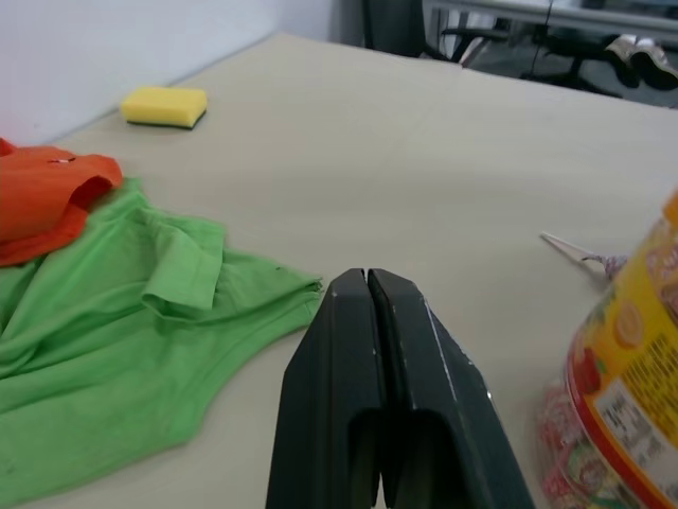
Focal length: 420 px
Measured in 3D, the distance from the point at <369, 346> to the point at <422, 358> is 0.3 in.
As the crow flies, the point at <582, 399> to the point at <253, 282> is 9.6 in.
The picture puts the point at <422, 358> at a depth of 2.5 in.
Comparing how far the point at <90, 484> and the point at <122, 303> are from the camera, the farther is the point at <122, 303>.
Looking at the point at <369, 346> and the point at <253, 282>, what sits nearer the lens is the point at <369, 346>.
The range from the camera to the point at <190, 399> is 10.7 in.
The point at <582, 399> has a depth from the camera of 7.2 in.
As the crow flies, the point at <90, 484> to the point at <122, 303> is 5.2 in.
